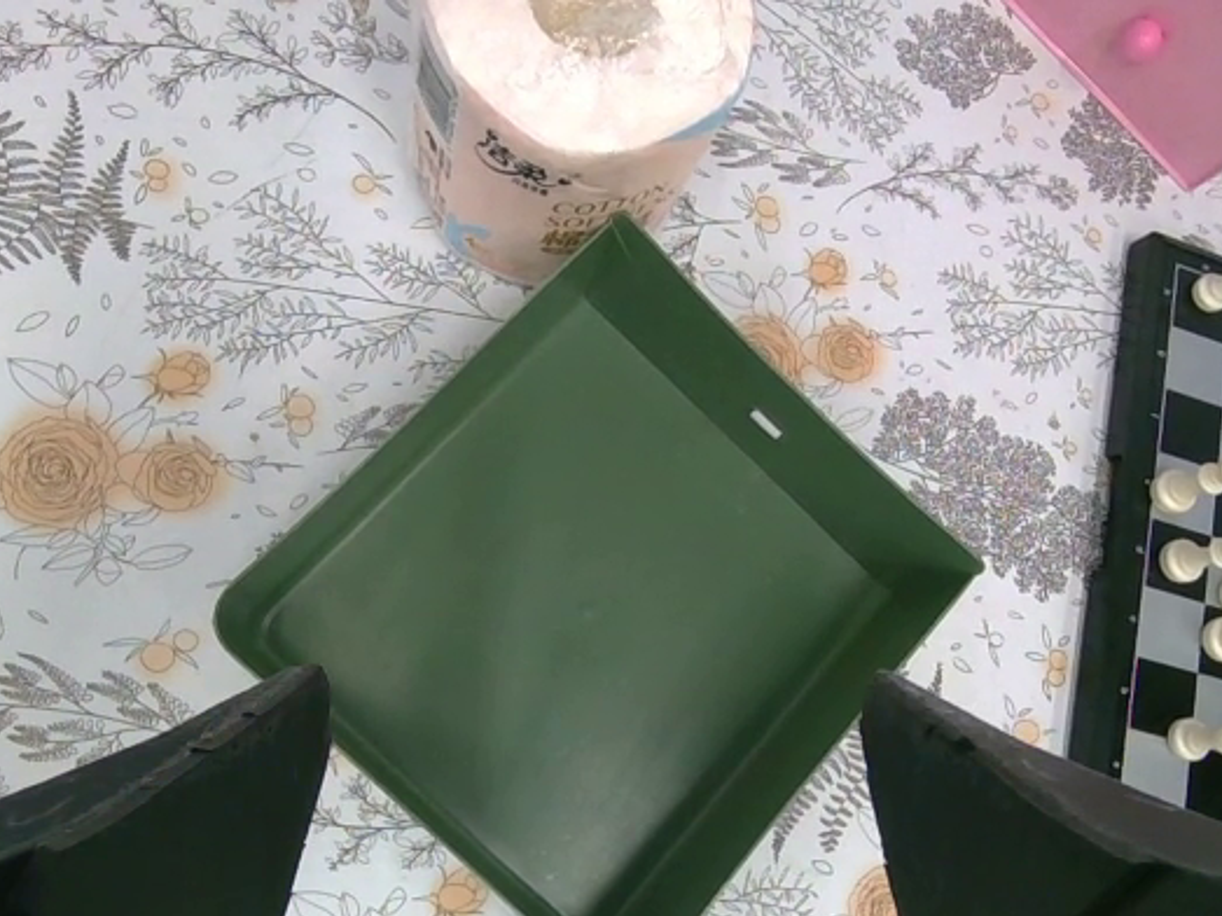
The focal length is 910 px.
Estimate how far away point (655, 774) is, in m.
0.355
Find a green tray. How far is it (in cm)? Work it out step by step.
Pixel: (601, 606)
Edge pixels: (412, 812), (809, 407)
Size in the image = √((809 − 412)² + (812 − 407)²) = 567 px
Actual size ≈ 20.4 cm
Depth = focal length × actual size / size in the image = 910 × 20.4 / 567 = 32.7 cm
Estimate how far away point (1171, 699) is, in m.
0.390
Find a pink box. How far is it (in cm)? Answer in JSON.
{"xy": [1202, 80], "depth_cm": 41.5}
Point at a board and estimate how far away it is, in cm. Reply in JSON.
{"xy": [1202, 396], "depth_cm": 41.8}
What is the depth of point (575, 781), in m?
0.348
